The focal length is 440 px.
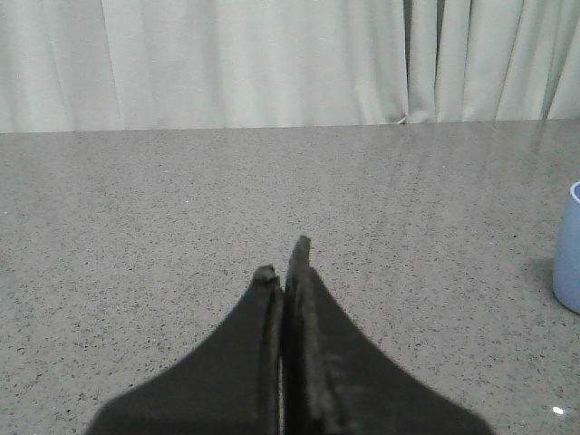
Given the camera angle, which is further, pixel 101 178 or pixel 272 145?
pixel 272 145

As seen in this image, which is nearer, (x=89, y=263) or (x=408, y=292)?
(x=408, y=292)

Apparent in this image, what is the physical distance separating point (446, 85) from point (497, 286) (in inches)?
19.62

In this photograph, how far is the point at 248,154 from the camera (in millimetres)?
714

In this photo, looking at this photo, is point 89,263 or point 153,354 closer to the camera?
point 153,354

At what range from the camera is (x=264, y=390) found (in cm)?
6.6

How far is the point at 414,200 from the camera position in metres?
0.581

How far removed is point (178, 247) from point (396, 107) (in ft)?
1.719

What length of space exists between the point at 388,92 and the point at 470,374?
22.88 inches

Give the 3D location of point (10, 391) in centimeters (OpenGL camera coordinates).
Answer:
(-20.4, -14.2, -32.5)

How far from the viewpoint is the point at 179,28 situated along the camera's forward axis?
727 millimetres

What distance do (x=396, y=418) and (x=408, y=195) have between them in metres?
0.559

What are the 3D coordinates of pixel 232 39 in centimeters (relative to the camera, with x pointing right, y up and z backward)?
(-9.9, 26.9, -75.9)

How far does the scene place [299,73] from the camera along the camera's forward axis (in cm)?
79.0

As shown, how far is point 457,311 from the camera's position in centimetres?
40.0

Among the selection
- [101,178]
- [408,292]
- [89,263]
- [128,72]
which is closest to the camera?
[408,292]

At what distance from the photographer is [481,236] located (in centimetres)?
50.6

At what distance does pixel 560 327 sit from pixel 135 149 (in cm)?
62.2

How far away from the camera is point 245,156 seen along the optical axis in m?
0.710

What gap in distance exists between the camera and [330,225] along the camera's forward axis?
0.527m

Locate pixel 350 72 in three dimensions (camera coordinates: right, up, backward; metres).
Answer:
(0.107, 0.223, -0.798)

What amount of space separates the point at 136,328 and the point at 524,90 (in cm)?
81.0

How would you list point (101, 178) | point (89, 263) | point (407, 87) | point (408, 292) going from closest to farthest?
point (408, 292) < point (89, 263) < point (101, 178) < point (407, 87)
